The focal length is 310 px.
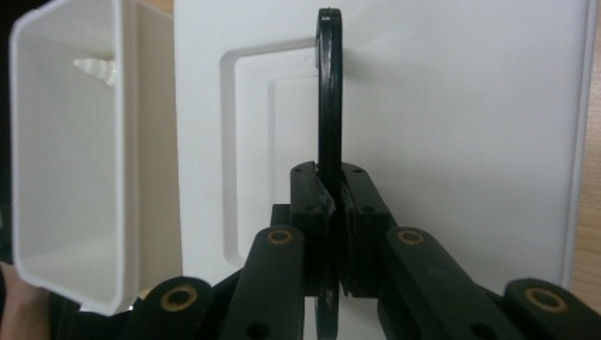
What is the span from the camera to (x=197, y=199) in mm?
269

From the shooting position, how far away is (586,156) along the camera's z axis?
0.183m

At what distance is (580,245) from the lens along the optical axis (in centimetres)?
18.6

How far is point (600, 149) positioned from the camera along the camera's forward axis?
0.591 ft

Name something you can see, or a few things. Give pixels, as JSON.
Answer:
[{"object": "lid", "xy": [454, 128]}, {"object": "bottle", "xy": [95, 68]}, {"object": "bin", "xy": [78, 155]}, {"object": "handle", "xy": [329, 106]}]

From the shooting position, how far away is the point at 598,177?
181 millimetres

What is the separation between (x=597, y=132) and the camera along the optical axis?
181 millimetres

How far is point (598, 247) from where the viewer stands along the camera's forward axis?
182 millimetres
